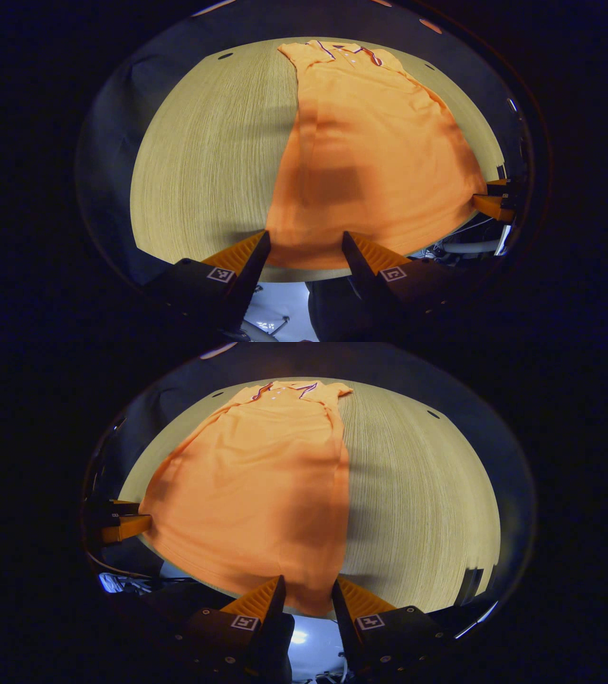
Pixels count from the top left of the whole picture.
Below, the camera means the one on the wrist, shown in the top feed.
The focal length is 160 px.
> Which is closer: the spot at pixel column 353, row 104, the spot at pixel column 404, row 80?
spot at pixel column 353, row 104
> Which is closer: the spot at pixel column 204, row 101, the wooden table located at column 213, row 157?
wooden table located at column 213, row 157
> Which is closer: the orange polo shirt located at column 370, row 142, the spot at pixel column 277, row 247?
spot at pixel column 277, row 247
